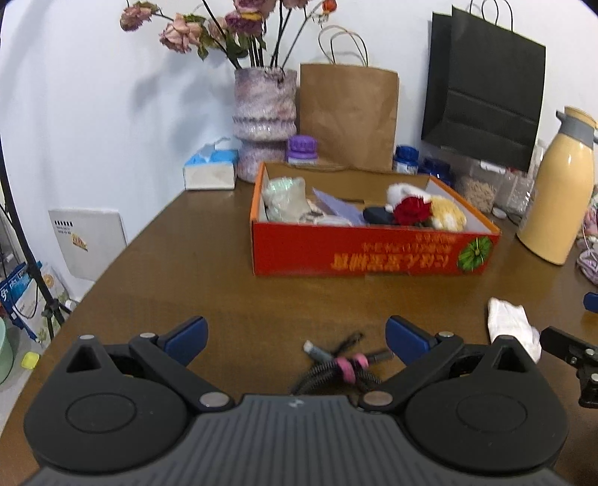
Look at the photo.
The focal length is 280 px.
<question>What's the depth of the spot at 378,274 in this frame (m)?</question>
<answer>Depth: 0.328 m.</answer>
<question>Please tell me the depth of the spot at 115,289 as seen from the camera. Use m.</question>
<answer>Roughly 0.271 m from the viewpoint.</answer>
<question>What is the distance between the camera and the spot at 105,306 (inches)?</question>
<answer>Looks like 9.8 in.</answer>
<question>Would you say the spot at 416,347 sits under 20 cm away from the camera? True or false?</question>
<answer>True</answer>
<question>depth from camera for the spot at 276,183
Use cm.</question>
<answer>Roughly 34.8 cm.</answer>
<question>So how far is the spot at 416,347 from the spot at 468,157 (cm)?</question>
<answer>It comes to 53.0 cm.</answer>
